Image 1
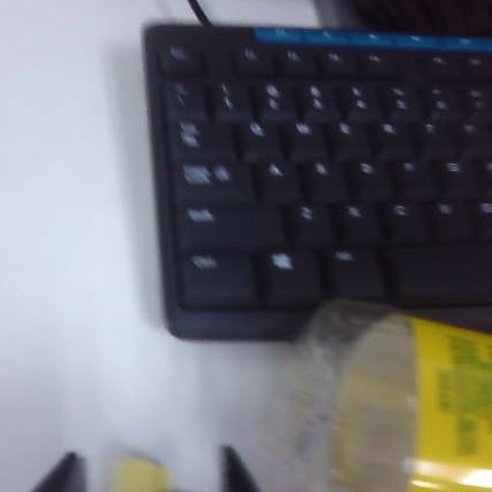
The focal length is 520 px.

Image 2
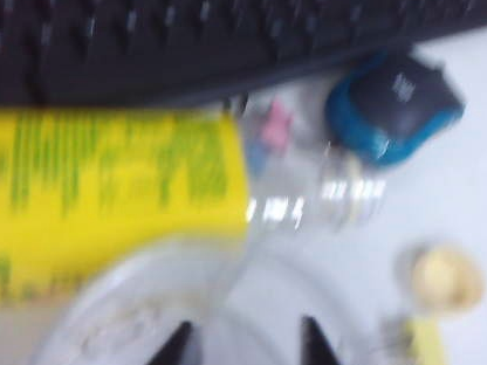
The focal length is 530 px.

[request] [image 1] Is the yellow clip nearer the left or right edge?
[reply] left
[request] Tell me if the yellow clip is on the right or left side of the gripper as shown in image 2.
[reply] right
